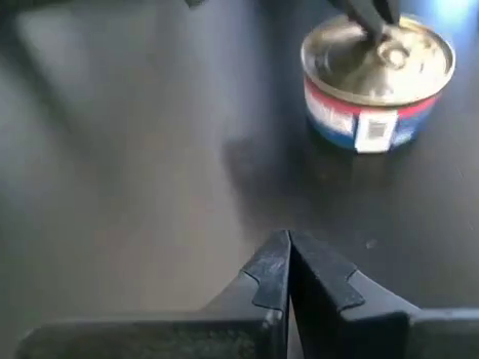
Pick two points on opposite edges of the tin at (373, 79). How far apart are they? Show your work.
True size: about 8.7 cm
Opposite edges: (306, 36), (427, 113)
Size in the image = sqrt((427 - 306)^2 + (113 - 36)^2) = 143 px
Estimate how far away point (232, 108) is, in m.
0.243
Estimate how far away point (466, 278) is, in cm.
15.8
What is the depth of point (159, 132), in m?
0.236
